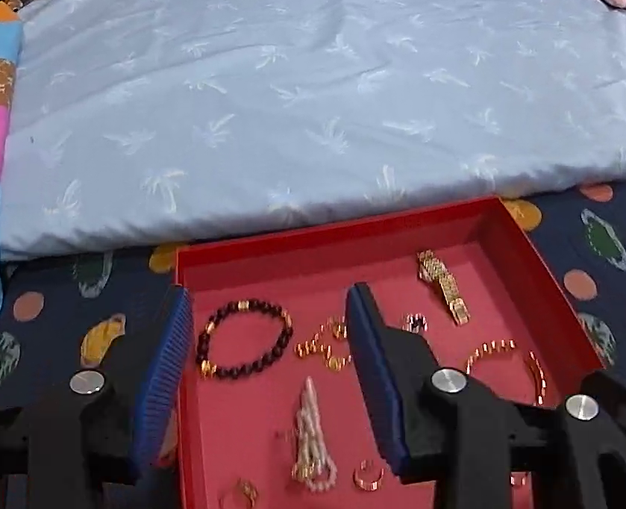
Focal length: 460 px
> How far away from the viewer does pixel (496, 0) sit in cm?
About 66.3 cm.
> Of pixel (217, 118) and pixel (31, 305), which sits deeper in the scene?
Pixel (217, 118).
> Need depth of pixel (177, 490) from the camera. I need it in cm.
About 23.9 cm.
> Distance, pixel (31, 305) to pixel (321, 222) in cm?
About 24.5 cm.
> How far apart are pixel (496, 0) and pixel (217, 118) in real space, point to point in cm?
About 57.3 cm.
> Given pixel (136, 431) and pixel (370, 275), return the one closer to the camera.
Pixel (136, 431).
> Is the gap between the camera and pixel (321, 222) smaller than 70 cm? Answer yes or no.
Yes.
